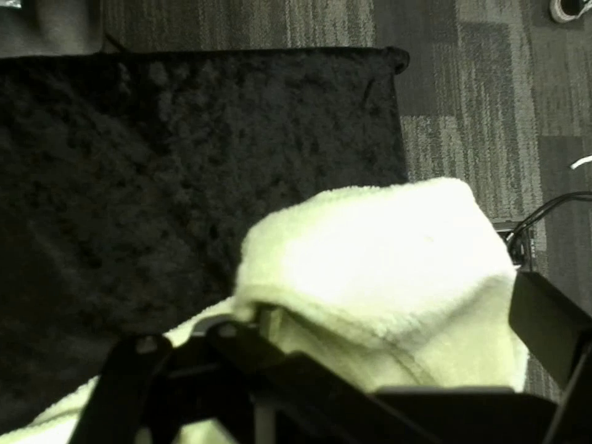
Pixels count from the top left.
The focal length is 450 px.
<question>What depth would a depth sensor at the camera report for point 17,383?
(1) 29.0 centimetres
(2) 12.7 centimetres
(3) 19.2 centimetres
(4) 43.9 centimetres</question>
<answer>(3)</answer>
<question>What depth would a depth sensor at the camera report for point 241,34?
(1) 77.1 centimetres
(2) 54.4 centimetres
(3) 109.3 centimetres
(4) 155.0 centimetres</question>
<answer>(3)</answer>
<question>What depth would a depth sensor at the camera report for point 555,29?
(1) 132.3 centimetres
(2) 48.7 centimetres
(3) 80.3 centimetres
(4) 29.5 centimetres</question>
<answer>(1)</answer>
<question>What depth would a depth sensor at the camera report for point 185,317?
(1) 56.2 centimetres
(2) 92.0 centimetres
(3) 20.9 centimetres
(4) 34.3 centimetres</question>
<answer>(3)</answer>
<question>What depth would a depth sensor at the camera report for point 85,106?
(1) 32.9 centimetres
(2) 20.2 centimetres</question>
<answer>(2)</answer>
